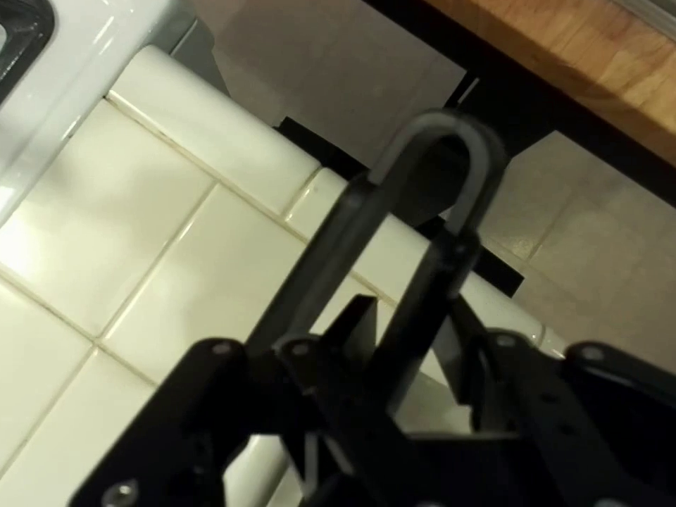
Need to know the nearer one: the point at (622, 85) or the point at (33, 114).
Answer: the point at (33, 114)
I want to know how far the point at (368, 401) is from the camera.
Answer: 10cm
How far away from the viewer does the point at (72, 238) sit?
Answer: 28cm
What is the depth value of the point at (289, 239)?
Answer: 29cm
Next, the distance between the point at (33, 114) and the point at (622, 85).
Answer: 37cm
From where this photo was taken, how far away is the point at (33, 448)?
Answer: 27cm
